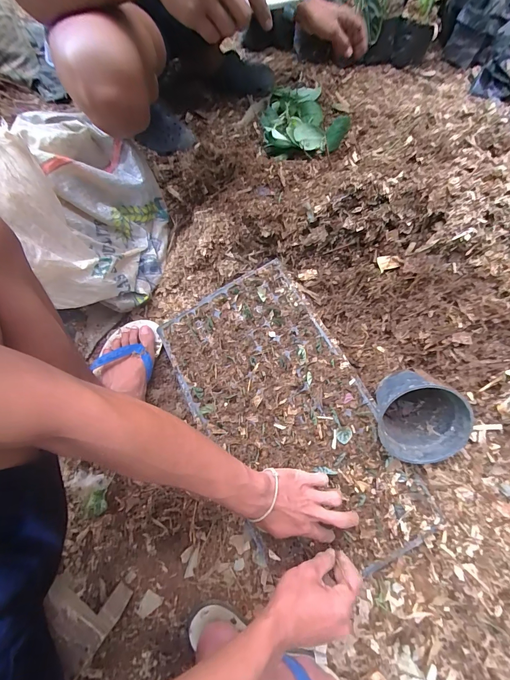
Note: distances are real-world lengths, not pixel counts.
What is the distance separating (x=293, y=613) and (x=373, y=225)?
1.863 ft

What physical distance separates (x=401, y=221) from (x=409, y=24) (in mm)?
705

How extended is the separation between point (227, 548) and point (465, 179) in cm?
71.4

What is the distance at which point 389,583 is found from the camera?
50.9cm

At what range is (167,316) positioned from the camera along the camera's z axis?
69.1cm

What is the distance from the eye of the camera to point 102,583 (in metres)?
0.551

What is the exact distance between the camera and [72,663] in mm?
428

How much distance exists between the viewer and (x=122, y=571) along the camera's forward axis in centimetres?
55.8

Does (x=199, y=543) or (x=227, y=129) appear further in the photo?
(x=227, y=129)

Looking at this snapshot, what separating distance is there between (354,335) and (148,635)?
612 millimetres

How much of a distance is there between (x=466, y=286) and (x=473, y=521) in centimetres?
36.3

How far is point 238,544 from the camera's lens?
1.778ft

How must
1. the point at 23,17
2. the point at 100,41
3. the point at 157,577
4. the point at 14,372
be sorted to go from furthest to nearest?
the point at 23,17, the point at 157,577, the point at 100,41, the point at 14,372

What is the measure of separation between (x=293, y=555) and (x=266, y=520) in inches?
4.90

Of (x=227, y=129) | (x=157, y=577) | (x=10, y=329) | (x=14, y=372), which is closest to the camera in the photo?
(x=14, y=372)

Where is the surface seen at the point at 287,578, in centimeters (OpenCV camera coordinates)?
(4.1, 30.4, 41.1)

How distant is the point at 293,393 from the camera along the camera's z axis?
56.0cm

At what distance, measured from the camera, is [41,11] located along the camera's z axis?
532 millimetres

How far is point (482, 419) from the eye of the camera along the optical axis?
0.508 metres

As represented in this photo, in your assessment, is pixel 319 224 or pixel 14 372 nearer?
pixel 14 372

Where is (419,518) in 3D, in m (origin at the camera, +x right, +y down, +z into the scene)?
(0.248, 0.270, 0.487)

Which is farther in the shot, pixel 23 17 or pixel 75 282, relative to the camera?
pixel 23 17

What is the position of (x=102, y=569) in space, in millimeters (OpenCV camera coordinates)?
(-264, 397, 557)
